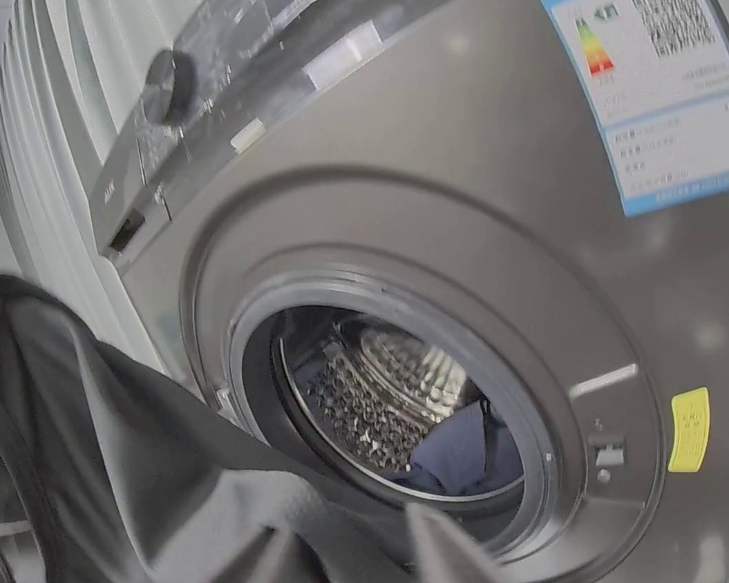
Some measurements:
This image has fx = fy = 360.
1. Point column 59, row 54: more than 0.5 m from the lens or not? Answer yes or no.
Yes.
